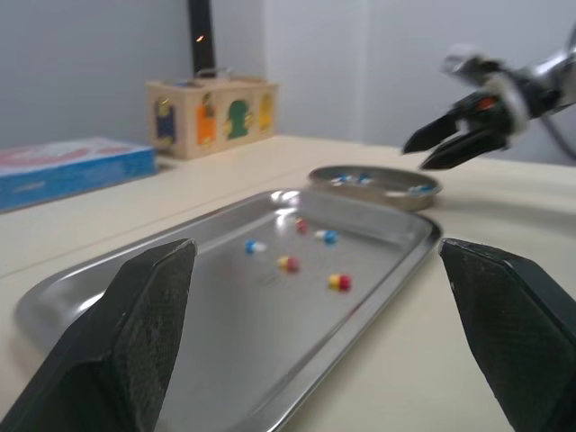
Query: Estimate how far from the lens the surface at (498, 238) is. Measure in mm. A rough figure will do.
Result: 343
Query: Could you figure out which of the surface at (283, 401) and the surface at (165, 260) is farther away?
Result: surface at (283, 401)
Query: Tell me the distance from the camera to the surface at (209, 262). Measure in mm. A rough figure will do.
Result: 318
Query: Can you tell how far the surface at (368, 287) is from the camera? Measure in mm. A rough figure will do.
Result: 274
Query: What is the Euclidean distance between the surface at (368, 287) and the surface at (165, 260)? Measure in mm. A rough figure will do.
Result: 218
